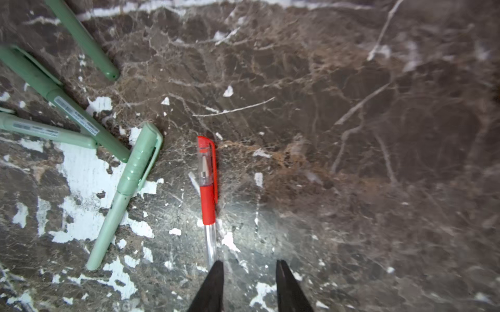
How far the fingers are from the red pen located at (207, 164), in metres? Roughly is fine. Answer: 0.07 metres
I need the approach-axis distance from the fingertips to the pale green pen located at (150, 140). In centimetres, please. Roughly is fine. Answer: 7 centimetres
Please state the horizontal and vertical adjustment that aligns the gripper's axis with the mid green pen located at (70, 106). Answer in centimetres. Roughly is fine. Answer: left: 14 centimetres and up: 6 centimetres
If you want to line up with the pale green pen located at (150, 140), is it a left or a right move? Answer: left
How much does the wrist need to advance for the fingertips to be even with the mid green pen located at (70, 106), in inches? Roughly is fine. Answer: 3 inches
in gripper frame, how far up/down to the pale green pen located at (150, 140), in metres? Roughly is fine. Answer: up: 0.04 metres
